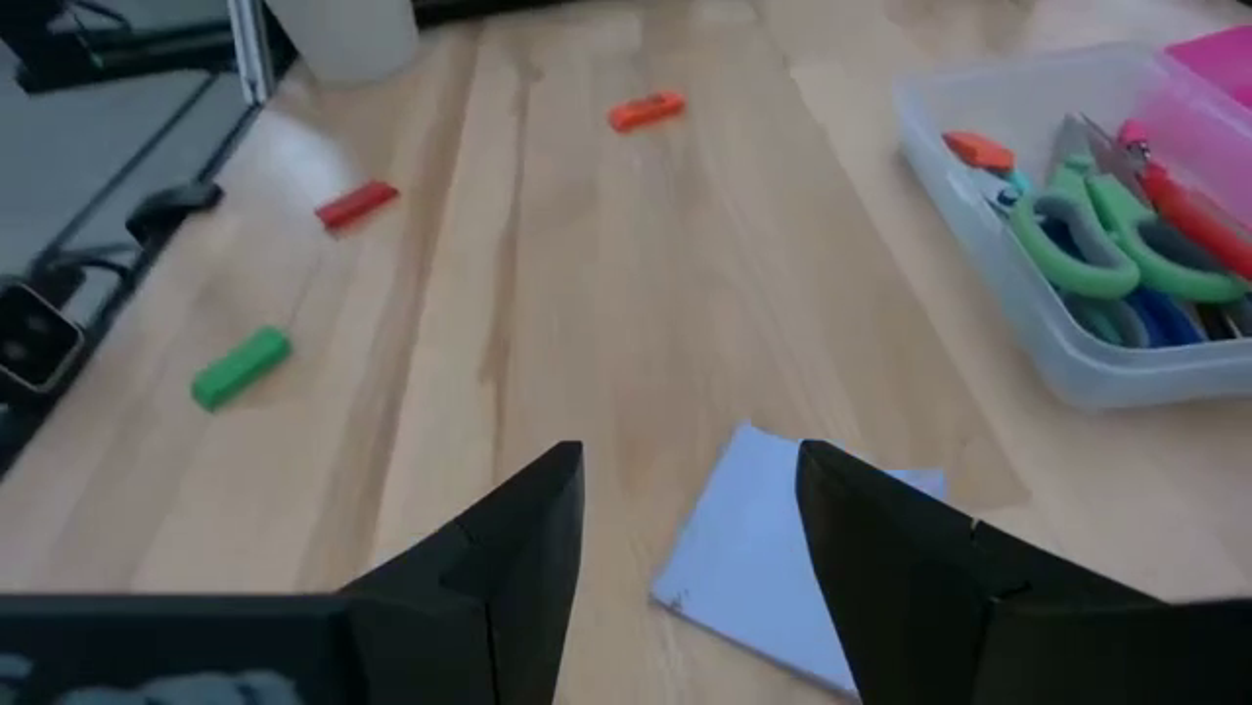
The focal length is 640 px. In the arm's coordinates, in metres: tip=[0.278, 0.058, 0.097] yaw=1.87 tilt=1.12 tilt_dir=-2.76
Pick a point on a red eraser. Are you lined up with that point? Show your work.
Red eraser: at (355, 204)
Going straight down, the gripper lands at: (723, 668)
Offset right in the picture ≈ -0.198 m
Offset up in the picture ≈ 0.271 m
Picture right, in the arm's axes = (cos(yaw), sin(yaw)) = (cos(1.87), sin(1.87)) = (-0.295, 0.956)
Picture up, in the arm's axes = (-sin(yaw), cos(yaw)) = (-0.956, -0.295)
Move = offset right × picture right + offset up × picture up = -0.198 × (-0.295, 0.956) + 0.271 × (-0.956, -0.295) = (-0.201, -0.269) m
Target = tip + move = (0.278, 0.058) + (-0.201, -0.269) = (0.077, -0.211) m
Length of the move = √((-0.201)² + (-0.269)²) = 0.336 m
Lined up (within 0.02 m)? 0.336 ≥ 0.02, so no
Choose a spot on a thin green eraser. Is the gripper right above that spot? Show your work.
Thin green eraser: at (263, 351)
Going straight down, the gripper lands at: (723, 668)
Offset right in the picture ≈ -0.209 m
Offset up in the picture ≈ 0.150 m
Picture right, in the arm's axes = (cos(yaw), sin(yaw)) = (cos(1.87), sin(1.87)) = (-0.295, 0.956)
Picture up, in the arm's axes = (-sin(yaw), cos(yaw)) = (-0.956, -0.295)
Move = offset right × picture right + offset up × picture up = -0.209 × (-0.295, 0.956) + 0.150 × (-0.956, -0.295) = (-0.082, -0.244) m
Target = tip + move = (0.278, 0.058) + (-0.082, -0.244) = (0.196, -0.186) m
Length of the move = √((-0.082)² + (-0.244)²) = 0.257 m
Lined up (within 0.02 m)? 0.257 ≥ 0.02, so no
